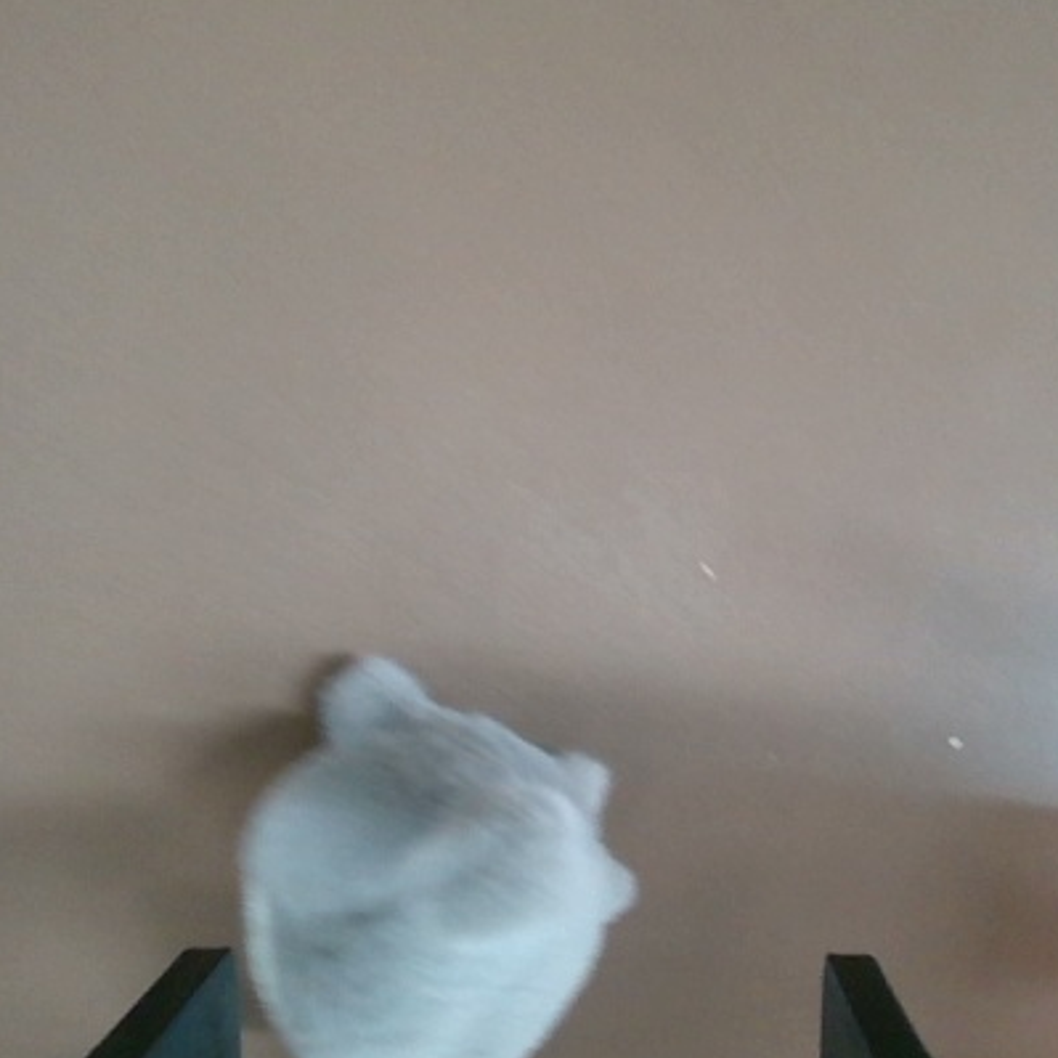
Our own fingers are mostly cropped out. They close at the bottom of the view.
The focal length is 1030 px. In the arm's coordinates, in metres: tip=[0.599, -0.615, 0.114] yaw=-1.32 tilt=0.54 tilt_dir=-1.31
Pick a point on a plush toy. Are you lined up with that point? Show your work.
Plush toy: at (436, 886)
Spot straight below the gripper: (440, 940)
Error right in the image: about 0.000 m
Error up in the image: about 0.009 m
Image right, in the arm's axes = (cos(yaw), sin(yaw)) = (cos(-1.32), sin(-1.32)) = (0.248, -0.969)
Image up, in the arm's axes = (-sin(yaw), cos(yaw)) = (0.969, 0.248)
Move = error right * image right + error up * image up = 0.000 * (0.248, -0.969) + 0.009 * (0.969, 0.248) = (0.009, 0.002) m
Target = tip + move = (0.599, -0.615) + (0.009, 0.002) = (0.608, -0.613) m
Distance to move = sqrt(0.009^2 + 0.002^2) = 0.009 m
Lined up (within 0.02 m)? 0.009 < 0.02, so yes
